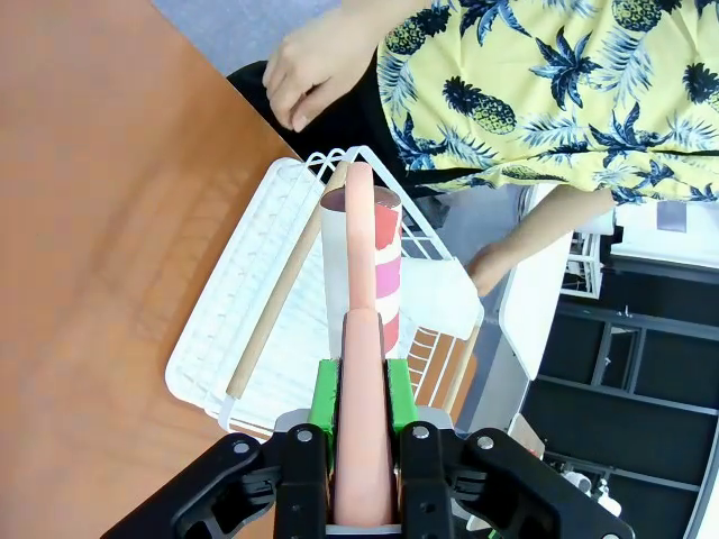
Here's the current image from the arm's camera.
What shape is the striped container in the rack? It is a cylinder.
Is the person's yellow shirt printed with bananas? No, the yellow shirt is printed with pineapples and leaves.
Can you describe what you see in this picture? My gripper holds a long pinkish object over a white wire rack on an orange-brown surface, with a striped cylinder in the rack and a person in a patterned shirt nearby.
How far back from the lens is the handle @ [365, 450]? 4.2 inches
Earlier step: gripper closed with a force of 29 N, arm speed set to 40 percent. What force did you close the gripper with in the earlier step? 29 N
